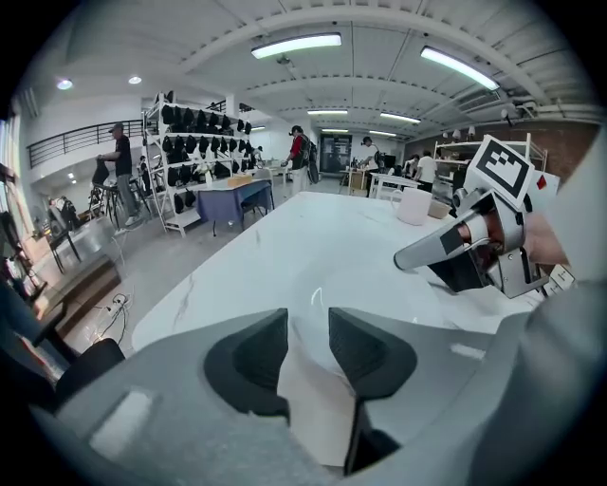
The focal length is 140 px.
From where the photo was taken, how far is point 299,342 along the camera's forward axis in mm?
107

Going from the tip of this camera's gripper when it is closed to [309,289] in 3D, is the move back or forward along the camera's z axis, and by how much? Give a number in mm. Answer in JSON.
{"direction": "forward", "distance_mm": 47}

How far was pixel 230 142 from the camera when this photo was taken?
221.1 cm

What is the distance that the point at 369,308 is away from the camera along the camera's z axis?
0.133m

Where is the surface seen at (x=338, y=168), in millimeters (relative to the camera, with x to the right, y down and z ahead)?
(1287, -2811, 5323)

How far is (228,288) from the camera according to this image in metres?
0.157

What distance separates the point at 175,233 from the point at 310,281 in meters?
2.661

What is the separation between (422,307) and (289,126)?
6.095 m

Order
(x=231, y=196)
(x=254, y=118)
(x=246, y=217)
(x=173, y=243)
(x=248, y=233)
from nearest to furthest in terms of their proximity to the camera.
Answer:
(x=248, y=233) → (x=231, y=196) → (x=173, y=243) → (x=246, y=217) → (x=254, y=118)

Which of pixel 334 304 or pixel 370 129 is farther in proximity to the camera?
pixel 370 129

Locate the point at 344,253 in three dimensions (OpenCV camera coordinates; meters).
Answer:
(0.062, 0.024, 0.222)

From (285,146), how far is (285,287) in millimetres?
5901

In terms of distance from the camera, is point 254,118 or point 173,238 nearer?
point 173,238

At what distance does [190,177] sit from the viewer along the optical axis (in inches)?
63.59

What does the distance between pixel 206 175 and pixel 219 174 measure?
34.99 inches

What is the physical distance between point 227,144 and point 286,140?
130.77 inches

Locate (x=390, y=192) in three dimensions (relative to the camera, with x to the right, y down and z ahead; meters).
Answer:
(1.226, -0.679, 1.860)

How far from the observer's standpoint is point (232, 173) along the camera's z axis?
2.510m

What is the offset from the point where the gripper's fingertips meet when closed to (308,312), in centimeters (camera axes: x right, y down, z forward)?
(-0.5, 1.9, 2.2)

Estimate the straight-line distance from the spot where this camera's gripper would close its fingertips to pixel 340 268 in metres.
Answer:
0.090

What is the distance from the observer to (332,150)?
16.766 feet

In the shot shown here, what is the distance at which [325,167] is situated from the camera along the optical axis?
17.803 ft

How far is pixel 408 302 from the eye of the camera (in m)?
0.136

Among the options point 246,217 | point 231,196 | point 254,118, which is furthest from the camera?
point 254,118

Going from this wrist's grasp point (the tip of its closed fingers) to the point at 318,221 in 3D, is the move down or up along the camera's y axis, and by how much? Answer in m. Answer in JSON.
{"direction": "up", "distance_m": 0.095}

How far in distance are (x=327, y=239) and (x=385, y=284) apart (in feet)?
0.430

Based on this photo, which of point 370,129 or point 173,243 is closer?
point 173,243
